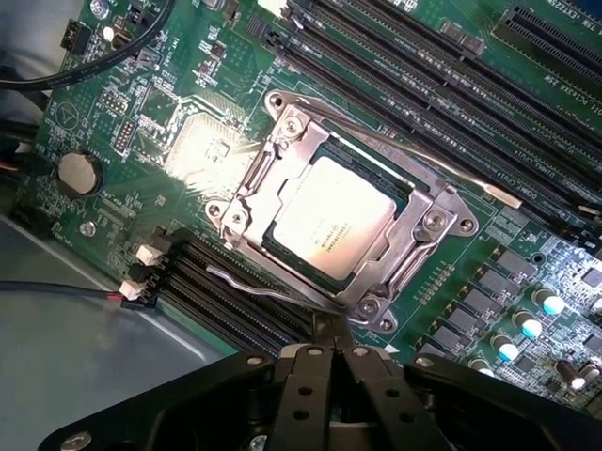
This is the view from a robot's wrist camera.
1. What is the 3D position of the cpu relative to the camera, given as x, y, z in inches with axes x right, y down, z forward?
[0.6, -0.2, 6.0]
2. position of the thin lever wrt camera, x right, y down, z forward, units inches?
[2.4, -1.0, 5.8]
3. What is the 3D position of the round coin battery relative to the camera, given as x, y, z in inches with axes x right, y down, z forward?
[-4.1, -1.1, 6.8]
